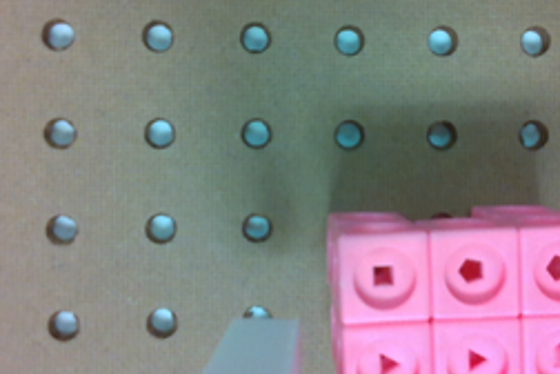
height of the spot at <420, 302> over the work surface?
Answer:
About 3.9 cm.
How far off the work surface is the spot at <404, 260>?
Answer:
About 3.8 cm.
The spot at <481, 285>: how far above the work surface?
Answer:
About 3.8 cm.
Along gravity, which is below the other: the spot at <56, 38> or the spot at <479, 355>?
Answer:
The spot at <56, 38>.
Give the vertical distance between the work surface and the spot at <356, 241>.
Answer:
About 3.9 cm.
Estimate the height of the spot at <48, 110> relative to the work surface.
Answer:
About 0.0 cm.
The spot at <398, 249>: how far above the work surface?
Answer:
About 3.9 cm.
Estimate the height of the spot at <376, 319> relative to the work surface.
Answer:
About 3.9 cm.
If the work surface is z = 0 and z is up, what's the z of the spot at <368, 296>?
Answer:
About 3.8 cm.
